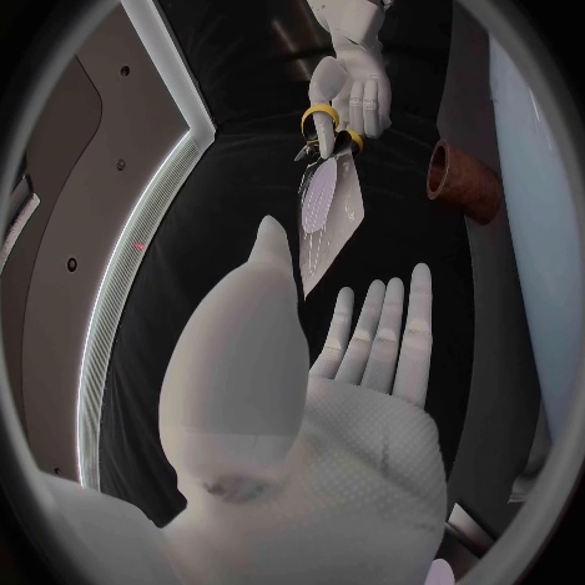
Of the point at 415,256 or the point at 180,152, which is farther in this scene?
the point at 180,152

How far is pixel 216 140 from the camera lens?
102.4 cm

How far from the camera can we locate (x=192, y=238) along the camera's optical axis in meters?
0.802

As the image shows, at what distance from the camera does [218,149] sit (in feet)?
3.230

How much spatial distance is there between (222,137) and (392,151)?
3.789 ft

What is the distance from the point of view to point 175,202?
0.923 m

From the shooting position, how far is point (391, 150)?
2.190 feet

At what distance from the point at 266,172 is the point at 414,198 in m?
0.753

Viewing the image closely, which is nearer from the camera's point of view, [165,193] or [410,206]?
[410,206]

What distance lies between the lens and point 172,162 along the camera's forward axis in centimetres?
84.9

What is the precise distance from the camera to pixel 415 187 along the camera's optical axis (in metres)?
0.612

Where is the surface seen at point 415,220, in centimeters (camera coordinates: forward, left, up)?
(59.2, -53.3, 25.2)

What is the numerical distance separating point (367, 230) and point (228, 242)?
612 millimetres

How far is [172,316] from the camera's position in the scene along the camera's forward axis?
68.8 centimetres

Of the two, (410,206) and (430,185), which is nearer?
(430,185)

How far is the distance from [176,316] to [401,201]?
1.108m

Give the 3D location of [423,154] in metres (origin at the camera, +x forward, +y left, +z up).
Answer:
(0.613, -0.684, 0.584)

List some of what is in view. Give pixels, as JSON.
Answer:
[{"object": "packet", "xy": [326, 213]}]
